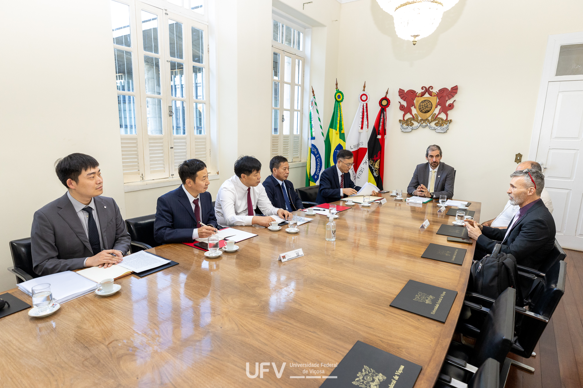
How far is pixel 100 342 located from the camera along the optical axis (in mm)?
1104

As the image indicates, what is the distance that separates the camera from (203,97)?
4.13 metres

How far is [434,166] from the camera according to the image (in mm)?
4266

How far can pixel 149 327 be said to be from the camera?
1191mm

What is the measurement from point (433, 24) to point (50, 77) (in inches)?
132

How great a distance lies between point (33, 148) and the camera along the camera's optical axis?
2.46 m

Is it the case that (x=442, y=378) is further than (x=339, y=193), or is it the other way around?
(x=339, y=193)

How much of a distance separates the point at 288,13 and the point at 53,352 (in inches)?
204

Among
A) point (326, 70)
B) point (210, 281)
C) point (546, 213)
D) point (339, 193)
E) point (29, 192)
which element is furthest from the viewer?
point (326, 70)

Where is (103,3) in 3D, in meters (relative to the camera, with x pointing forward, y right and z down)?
(2.73, -1.61, -1.64)

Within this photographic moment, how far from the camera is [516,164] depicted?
464 centimetres

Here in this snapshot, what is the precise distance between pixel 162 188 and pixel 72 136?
44.2 inches

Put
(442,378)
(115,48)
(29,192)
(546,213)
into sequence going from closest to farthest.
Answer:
(442,378) < (546,213) < (29,192) < (115,48)

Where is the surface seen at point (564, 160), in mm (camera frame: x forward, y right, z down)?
(4402, 3773, -460)

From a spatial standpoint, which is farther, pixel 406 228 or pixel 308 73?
pixel 308 73

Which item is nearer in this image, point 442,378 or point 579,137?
point 442,378

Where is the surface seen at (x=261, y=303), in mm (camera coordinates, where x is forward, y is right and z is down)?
(1380, -130, 477)

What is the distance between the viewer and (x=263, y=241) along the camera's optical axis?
220 cm

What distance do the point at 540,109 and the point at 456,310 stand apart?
14.6 feet

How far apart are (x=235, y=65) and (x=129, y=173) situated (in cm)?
183

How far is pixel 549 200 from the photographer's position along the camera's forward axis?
308 centimetres

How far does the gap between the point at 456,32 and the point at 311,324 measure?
17.3 feet

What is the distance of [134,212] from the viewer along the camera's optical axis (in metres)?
3.40
